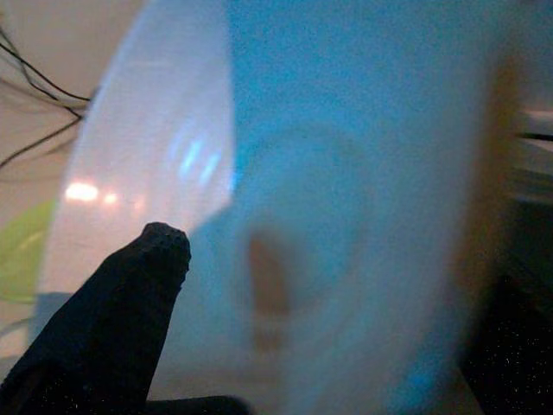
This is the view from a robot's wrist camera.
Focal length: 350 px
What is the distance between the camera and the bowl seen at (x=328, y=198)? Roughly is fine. 13 centimetres.
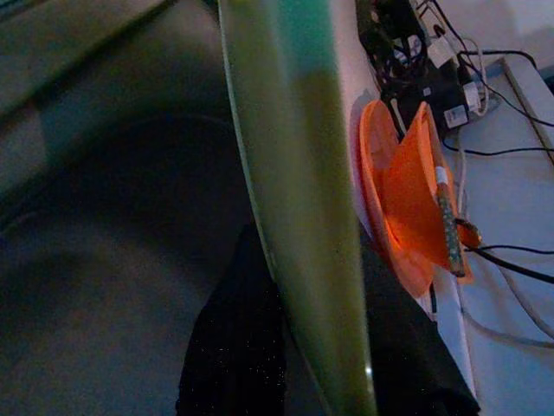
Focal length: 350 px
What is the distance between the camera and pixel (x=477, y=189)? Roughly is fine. 54 centimetres.
